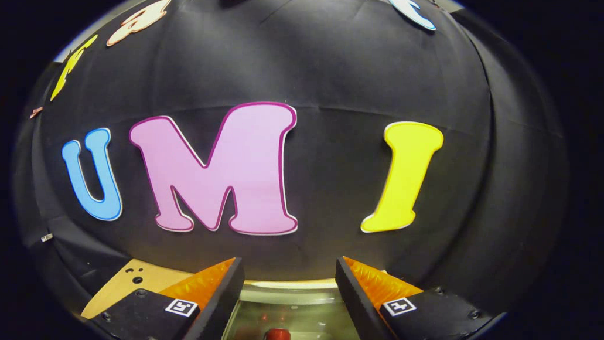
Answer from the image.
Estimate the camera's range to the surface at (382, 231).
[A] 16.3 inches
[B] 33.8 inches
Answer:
A
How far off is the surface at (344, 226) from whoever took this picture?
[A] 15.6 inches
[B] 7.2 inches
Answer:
A
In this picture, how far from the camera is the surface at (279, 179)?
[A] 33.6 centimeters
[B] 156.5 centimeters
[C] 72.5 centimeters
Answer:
A
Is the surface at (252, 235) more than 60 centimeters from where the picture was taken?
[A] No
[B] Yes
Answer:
A
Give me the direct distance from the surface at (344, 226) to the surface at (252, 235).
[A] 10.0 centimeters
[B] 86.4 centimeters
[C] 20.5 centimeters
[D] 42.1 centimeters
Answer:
C
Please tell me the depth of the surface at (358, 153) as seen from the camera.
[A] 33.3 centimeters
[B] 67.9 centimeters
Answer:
A
